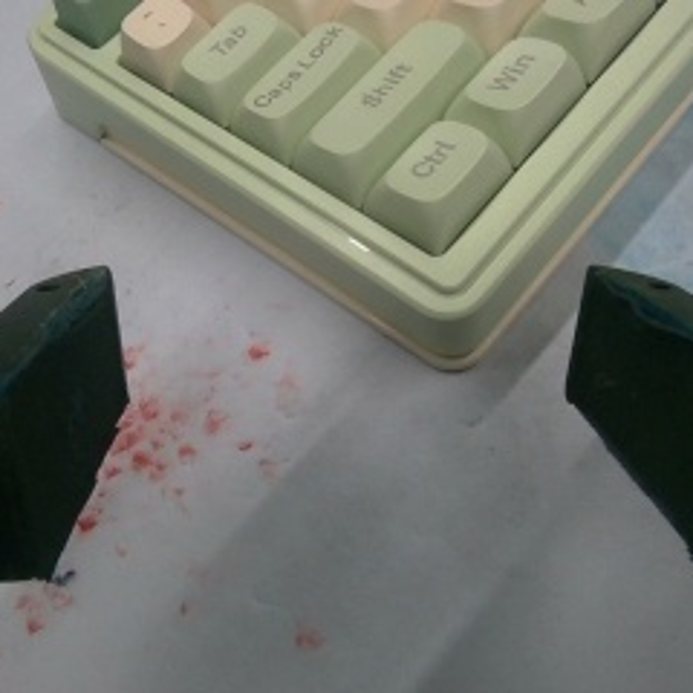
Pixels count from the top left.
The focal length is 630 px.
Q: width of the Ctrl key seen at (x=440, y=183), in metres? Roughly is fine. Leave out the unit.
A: 0.02
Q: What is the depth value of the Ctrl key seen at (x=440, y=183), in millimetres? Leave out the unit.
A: 108
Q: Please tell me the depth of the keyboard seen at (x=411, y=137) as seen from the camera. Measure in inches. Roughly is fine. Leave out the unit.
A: 5
